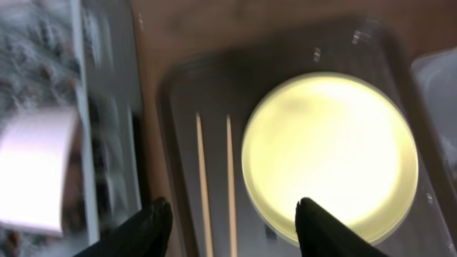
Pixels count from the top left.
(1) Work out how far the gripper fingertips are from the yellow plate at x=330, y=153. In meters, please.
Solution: 0.207
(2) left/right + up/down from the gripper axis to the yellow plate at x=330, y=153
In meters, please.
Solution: right 0.116 / down 0.070
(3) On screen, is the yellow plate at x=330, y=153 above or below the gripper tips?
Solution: above
